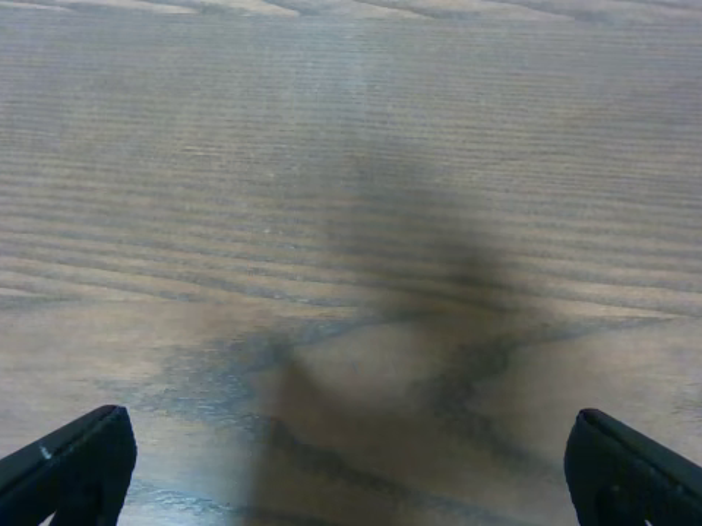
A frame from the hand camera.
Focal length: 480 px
Of the spot at (410, 430) and the spot at (155, 253), the one in front from the camera's view is the spot at (410, 430).
A string stretched from the spot at (329, 237) to the spot at (410, 430) would measure 3.5 inches.
The spot at (464, 247) appears at a camera distance of 8.3 inches.
In camera coordinates, the spot at (436, 205) has a depth of 8.7 inches.
The depth at the spot at (187, 281) is 8.0 inches.
Measured in 3D, the distance from the spot at (436, 205) to the spot at (155, 253) is 5.1 inches.
A straight line from the spot at (313, 383) to the spot at (464, 247) would be 3.5 inches long.
